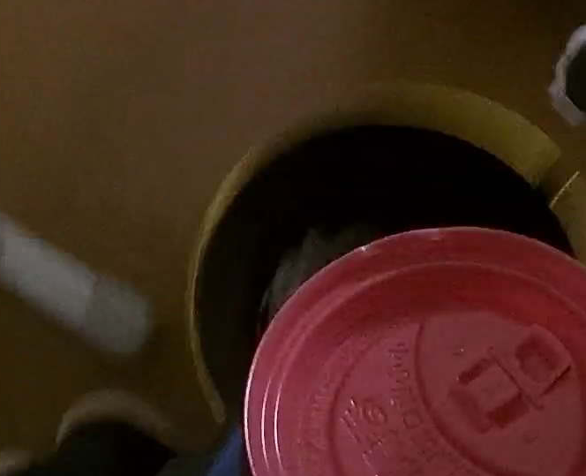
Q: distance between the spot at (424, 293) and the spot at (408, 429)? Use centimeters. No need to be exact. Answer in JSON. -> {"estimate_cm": 3}
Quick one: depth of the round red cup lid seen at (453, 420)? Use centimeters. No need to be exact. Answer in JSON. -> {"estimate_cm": 10}
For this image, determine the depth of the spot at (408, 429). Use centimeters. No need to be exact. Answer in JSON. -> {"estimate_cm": 10}
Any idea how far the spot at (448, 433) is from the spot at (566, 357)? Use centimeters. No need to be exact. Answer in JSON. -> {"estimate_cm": 3}
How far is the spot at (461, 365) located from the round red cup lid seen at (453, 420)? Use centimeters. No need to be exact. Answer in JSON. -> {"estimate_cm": 1}
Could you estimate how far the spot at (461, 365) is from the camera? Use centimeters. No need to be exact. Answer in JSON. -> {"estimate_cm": 10}
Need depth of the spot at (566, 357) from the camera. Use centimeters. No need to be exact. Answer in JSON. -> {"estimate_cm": 10}
